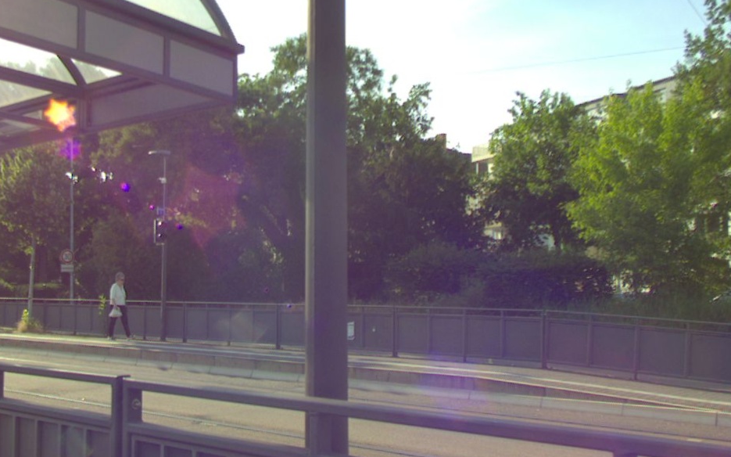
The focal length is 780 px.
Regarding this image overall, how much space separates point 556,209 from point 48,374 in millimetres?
22194

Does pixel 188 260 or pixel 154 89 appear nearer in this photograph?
pixel 154 89

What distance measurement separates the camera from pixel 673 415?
32.6ft

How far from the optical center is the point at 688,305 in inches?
904

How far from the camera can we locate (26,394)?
10797 mm

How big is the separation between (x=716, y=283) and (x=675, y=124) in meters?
4.68

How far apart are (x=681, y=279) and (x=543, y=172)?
870 centimetres

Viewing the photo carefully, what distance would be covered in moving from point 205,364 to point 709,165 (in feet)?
56.8

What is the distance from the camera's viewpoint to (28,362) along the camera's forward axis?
1540 cm

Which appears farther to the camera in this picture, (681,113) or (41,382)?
(681,113)

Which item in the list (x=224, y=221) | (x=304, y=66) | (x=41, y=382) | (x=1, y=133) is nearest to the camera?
(x=304, y=66)

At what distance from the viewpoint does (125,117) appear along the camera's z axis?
483 cm

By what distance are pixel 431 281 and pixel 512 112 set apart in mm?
9715

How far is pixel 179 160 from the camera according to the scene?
2752 centimetres

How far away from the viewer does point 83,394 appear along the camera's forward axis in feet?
34.7

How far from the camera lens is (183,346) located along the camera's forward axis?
17.4m

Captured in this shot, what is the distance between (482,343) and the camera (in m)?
14.3

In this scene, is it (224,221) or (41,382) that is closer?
(41,382)

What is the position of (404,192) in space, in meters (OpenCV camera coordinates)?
(1.53, -1.43, 33.76)

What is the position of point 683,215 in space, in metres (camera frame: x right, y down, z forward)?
(9.12, -0.34, 24.84)

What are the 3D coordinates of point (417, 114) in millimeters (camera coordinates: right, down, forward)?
(2661, -5958, 43476)

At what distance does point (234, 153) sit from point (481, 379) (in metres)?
21.9

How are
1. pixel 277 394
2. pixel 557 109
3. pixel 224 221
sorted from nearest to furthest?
pixel 277 394
pixel 224 221
pixel 557 109
